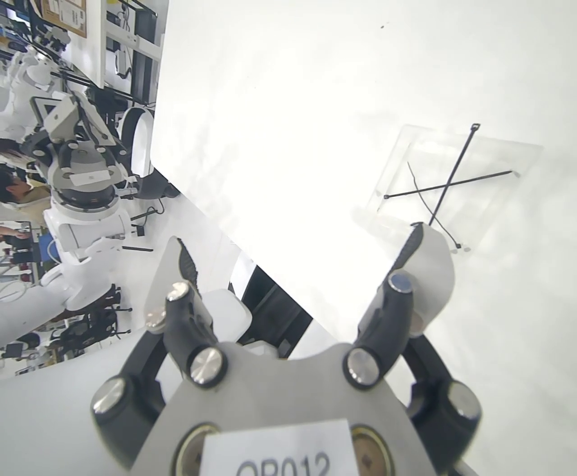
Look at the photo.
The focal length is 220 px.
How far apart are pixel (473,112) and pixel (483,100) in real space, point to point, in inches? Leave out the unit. 0.4
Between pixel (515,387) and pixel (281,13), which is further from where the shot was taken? pixel (281,13)
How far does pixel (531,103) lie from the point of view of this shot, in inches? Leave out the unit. 6.4
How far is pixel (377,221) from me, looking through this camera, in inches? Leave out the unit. 9.5
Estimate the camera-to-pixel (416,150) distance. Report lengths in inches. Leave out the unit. 8.4
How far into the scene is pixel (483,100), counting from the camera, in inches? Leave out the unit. 7.0
